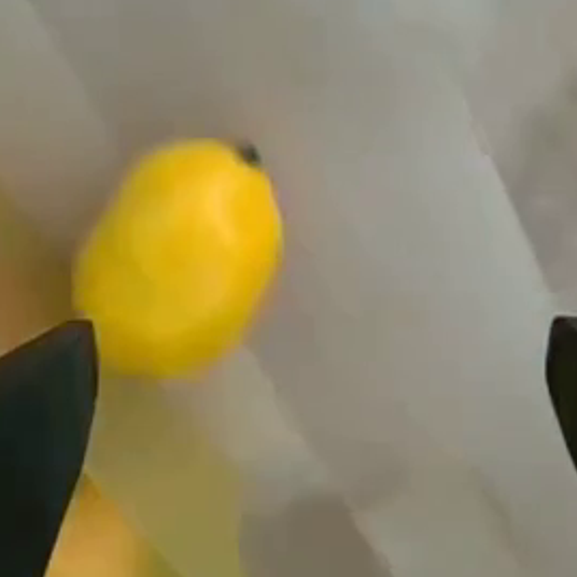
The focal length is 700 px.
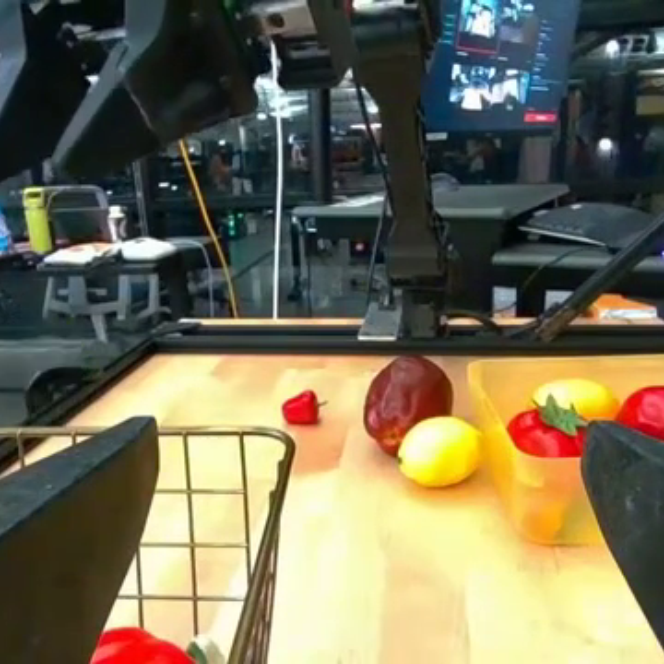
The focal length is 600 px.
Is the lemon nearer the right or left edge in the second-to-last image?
Left.

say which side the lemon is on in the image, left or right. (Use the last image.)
Right.

